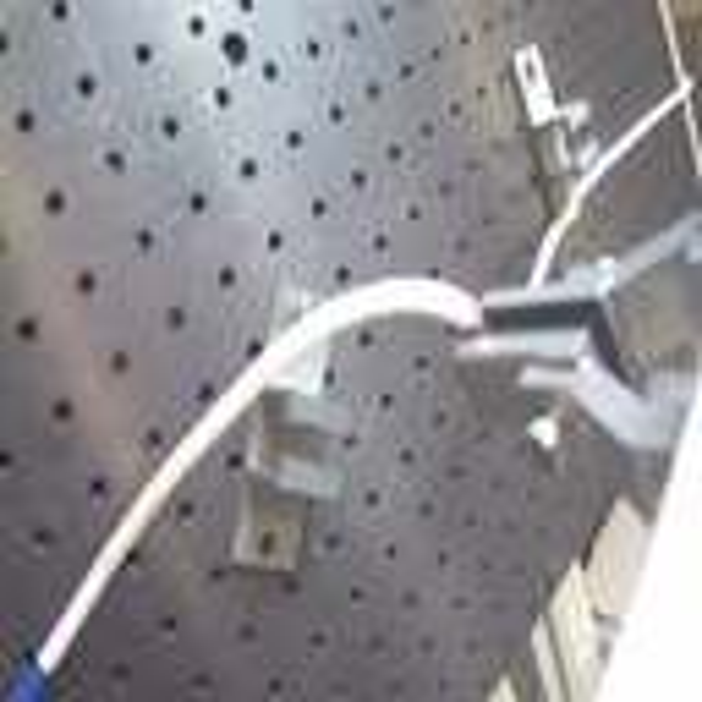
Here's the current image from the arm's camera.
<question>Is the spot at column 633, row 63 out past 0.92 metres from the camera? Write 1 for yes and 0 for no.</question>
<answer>0</answer>
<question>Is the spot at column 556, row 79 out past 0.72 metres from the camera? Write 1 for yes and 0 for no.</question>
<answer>0</answer>
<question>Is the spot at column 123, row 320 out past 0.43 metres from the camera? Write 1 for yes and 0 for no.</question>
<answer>0</answer>
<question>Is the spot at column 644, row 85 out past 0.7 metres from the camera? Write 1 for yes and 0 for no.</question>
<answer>0</answer>
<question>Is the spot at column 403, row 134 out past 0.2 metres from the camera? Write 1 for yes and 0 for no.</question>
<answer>1</answer>
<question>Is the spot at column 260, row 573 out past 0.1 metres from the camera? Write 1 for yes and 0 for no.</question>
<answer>1</answer>
